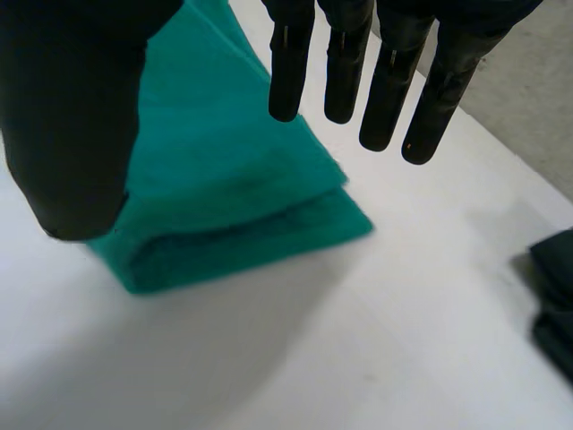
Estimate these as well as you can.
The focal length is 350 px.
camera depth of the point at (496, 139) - 607 mm
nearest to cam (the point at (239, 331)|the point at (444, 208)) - the point at (239, 331)
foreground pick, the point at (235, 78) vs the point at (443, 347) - the point at (443, 347)
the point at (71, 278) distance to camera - 151 mm
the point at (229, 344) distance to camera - 163 mm
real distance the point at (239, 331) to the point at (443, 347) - 138 mm
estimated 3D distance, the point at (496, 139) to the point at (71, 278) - 667 mm
